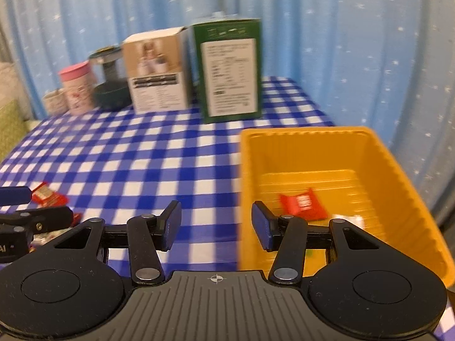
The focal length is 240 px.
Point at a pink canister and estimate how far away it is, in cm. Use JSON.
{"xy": [76, 77], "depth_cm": 54.5}
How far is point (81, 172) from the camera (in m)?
0.38
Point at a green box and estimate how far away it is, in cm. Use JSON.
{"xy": [228, 44], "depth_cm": 38.9}
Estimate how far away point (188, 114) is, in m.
0.52
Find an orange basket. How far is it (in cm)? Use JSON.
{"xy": [354, 175], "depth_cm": 32.1}
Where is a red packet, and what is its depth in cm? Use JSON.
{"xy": [305, 205], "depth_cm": 25.8}
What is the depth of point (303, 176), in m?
0.34
